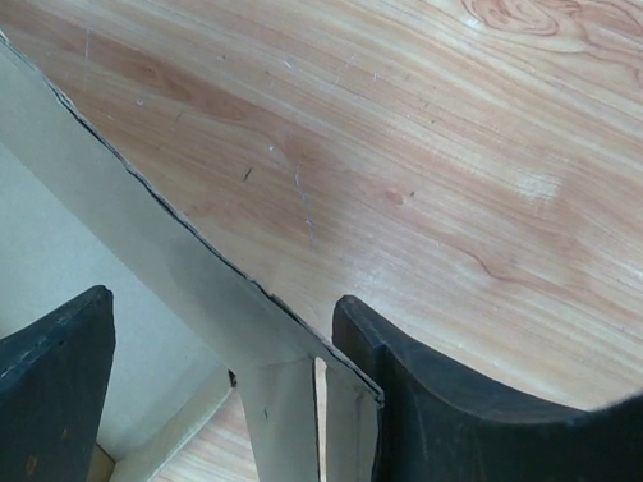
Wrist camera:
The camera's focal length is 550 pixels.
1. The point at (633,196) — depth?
0.277 metres
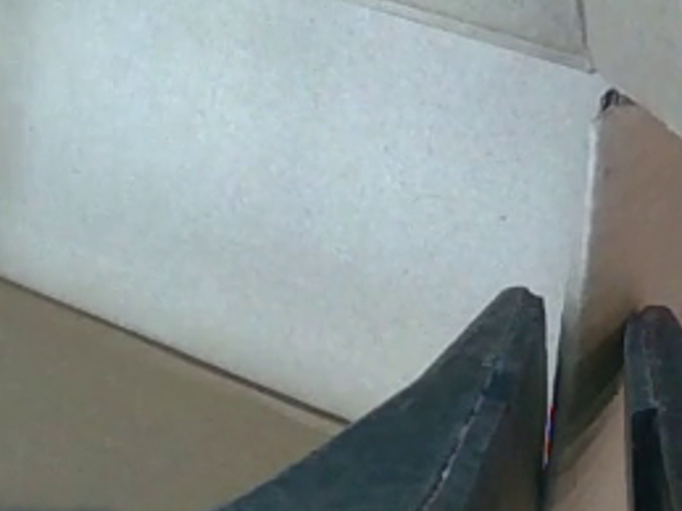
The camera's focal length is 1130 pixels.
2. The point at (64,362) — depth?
0.247 metres
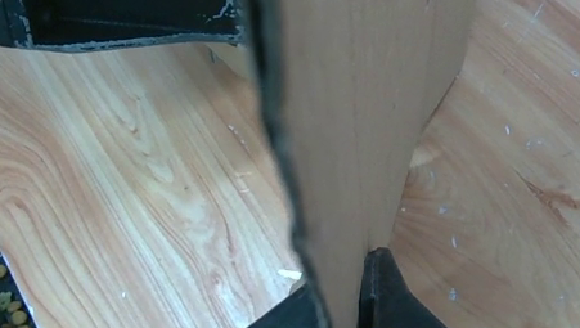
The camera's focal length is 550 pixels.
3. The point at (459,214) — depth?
0.217 metres
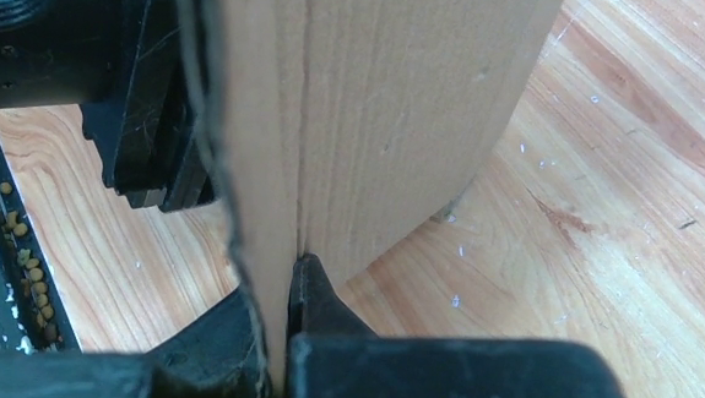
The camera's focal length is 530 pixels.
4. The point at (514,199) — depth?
0.228 metres
